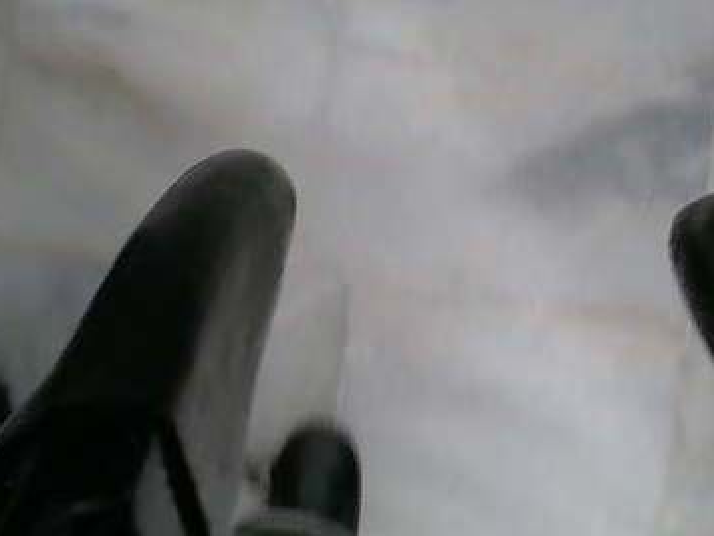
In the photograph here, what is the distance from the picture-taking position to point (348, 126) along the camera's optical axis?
0.646m

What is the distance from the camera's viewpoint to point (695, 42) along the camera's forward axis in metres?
0.635

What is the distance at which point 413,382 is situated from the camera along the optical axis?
636 millimetres

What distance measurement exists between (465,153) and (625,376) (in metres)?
0.216

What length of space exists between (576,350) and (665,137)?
0.184 m

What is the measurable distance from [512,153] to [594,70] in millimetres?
94

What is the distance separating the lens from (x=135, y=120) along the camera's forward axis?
65.4 cm

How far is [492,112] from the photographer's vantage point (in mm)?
641

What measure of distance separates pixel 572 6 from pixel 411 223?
21.9cm

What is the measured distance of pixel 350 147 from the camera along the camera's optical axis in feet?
2.118

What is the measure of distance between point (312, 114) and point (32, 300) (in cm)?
27.0

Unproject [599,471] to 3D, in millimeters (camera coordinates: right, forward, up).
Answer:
(190, 627, -158)

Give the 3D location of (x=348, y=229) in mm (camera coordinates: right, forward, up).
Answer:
(-6, 643, 31)

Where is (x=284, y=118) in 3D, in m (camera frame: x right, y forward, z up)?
(-0.057, 0.649, 0.121)

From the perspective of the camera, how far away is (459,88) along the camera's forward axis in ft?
2.111

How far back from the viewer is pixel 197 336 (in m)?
0.066

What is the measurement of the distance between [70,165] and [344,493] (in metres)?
0.340

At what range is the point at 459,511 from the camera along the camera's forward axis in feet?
2.067
